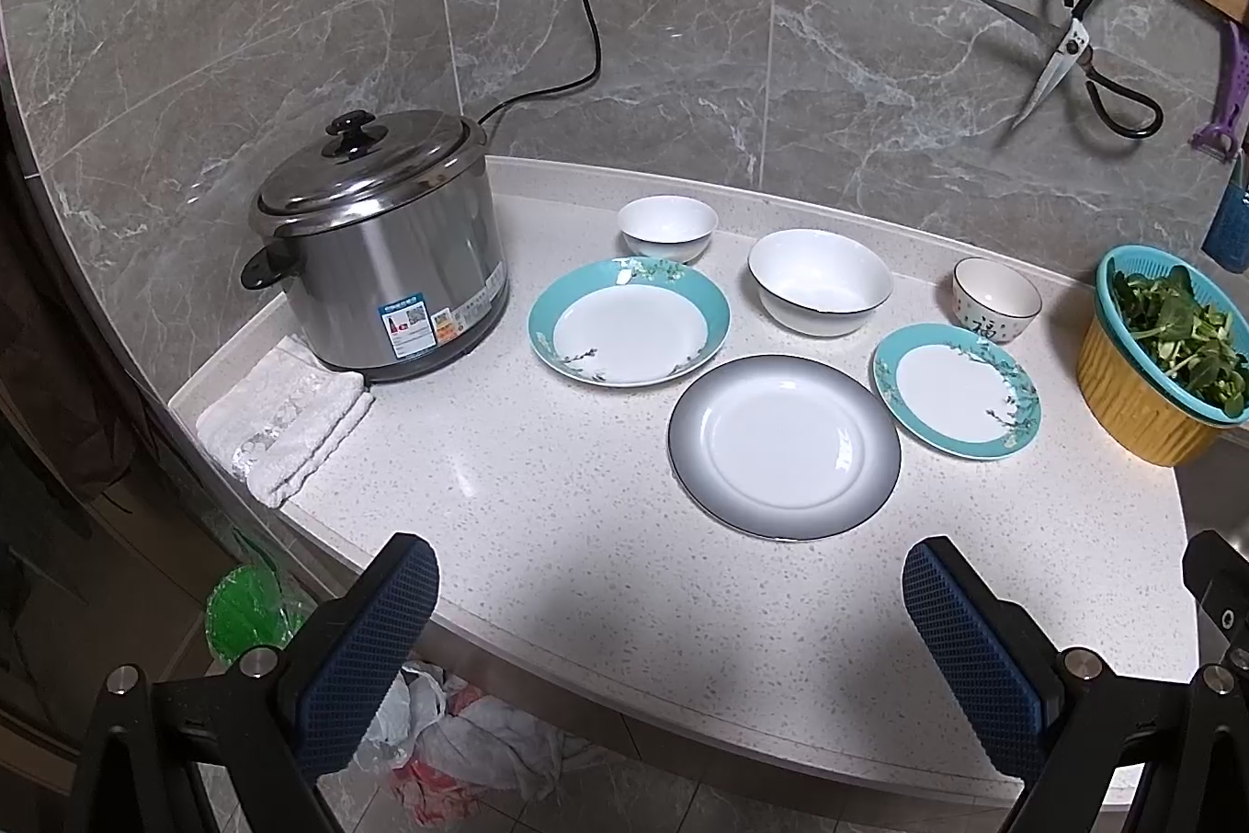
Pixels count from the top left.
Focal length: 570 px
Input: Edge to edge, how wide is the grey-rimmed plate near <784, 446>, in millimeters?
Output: approx. 204 mm
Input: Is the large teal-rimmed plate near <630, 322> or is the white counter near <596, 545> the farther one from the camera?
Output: the large teal-rimmed plate
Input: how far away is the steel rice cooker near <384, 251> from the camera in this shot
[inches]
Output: approx. 17.2 in
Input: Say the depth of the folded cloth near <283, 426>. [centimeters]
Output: approx. 46.3 cm
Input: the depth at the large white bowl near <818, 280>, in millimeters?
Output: approx. 663 mm
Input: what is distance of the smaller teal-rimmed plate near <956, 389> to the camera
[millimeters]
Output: approx. 533 mm
